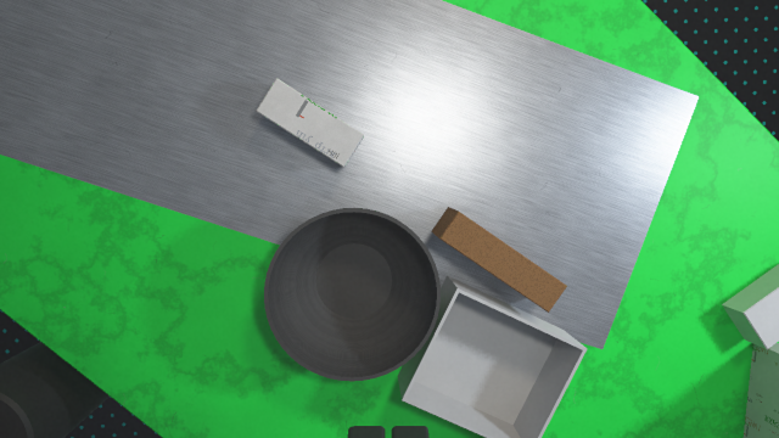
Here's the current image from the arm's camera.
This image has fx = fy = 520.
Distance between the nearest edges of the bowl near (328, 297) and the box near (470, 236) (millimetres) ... 12 millimetres
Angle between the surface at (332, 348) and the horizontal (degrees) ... 56°
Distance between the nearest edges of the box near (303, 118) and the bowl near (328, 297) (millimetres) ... 33 millimetres
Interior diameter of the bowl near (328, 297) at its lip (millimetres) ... 124 millimetres
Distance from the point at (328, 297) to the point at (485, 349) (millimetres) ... 142 millimetres
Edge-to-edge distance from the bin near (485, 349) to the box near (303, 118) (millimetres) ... 125 millimetres
